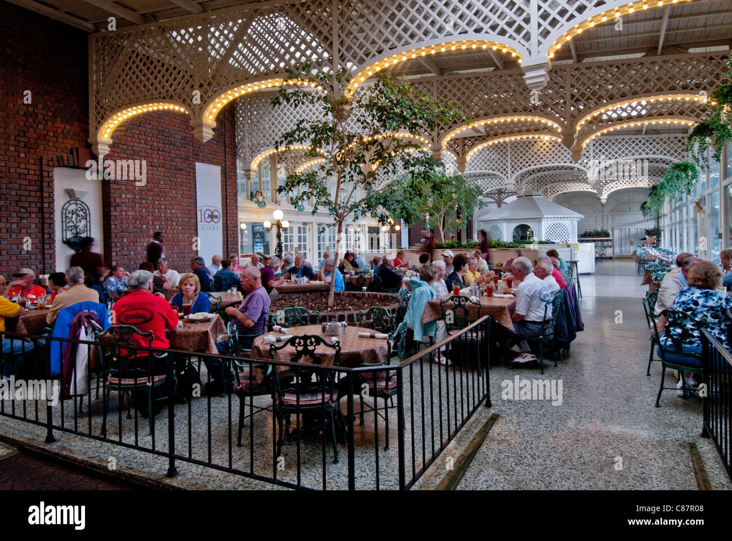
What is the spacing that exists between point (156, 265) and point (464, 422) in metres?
7.73

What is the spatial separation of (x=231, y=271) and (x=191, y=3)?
459 cm

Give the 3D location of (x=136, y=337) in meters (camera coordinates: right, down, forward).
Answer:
(-1.97, 0.57, 4.10)

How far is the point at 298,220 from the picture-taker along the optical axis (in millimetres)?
17047

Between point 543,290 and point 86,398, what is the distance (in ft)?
16.9

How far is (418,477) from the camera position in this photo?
109 inches

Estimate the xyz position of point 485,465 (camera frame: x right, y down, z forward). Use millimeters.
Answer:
(805, 1319, 3232)

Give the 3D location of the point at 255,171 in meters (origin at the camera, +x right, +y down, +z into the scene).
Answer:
(-3.07, -2.75, 13.32)

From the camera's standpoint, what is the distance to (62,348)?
166 inches

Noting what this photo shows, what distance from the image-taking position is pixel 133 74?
28.8 feet

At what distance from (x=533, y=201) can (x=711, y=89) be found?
561 inches

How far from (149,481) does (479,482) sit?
2.11m

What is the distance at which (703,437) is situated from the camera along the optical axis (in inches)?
142

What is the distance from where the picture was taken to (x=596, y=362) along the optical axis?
19.4ft

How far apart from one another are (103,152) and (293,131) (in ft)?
16.8

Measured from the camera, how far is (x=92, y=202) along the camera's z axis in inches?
363

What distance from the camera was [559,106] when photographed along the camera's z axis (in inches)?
398

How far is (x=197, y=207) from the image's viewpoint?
11.4 metres

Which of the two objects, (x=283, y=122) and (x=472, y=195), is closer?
(x=283, y=122)

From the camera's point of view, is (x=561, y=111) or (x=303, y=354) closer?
(x=303, y=354)

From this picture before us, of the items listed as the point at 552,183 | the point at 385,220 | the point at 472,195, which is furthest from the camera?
the point at 552,183

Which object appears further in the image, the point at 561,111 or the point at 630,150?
the point at 630,150

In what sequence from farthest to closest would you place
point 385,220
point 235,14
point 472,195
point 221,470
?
1. point 472,195
2. point 235,14
3. point 385,220
4. point 221,470
